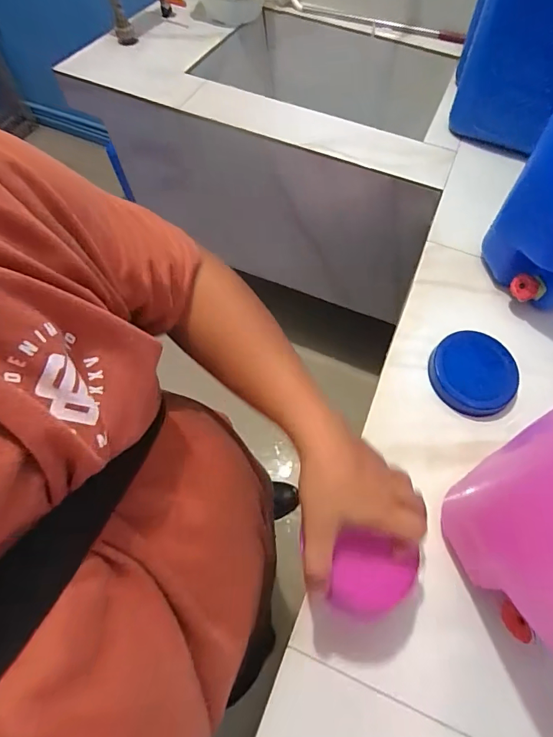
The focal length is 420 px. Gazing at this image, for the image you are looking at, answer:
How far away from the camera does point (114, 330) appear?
0.885ft

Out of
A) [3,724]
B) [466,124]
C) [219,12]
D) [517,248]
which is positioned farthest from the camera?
[219,12]

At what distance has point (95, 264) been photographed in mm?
277

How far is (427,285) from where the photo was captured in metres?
0.647

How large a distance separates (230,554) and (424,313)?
41.8 centimetres

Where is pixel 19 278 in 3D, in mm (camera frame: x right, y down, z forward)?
(-121, -48, 218)

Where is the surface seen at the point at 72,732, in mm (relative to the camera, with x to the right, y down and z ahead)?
(-78, 141, 214)

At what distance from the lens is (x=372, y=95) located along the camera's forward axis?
3.871ft

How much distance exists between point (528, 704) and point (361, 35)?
54.07 inches

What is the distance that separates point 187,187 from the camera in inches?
44.93

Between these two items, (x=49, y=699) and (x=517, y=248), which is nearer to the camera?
(x=49, y=699)

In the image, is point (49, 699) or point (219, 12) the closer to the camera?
point (49, 699)

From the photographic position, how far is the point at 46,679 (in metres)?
0.217

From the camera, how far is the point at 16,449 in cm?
21.3

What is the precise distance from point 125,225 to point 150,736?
29.7 centimetres

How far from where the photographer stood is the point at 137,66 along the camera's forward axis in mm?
941

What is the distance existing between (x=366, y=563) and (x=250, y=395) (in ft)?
0.614

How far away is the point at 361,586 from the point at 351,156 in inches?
28.47

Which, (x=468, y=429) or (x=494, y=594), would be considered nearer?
(x=494, y=594)

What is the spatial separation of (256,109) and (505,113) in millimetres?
550

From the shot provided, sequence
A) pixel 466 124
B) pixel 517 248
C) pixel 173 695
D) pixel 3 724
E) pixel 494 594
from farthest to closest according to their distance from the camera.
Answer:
pixel 466 124
pixel 517 248
pixel 494 594
pixel 173 695
pixel 3 724

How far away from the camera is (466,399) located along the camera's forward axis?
1.855ft

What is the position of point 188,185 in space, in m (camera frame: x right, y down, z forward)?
(-0.233, -0.526, 1.130)
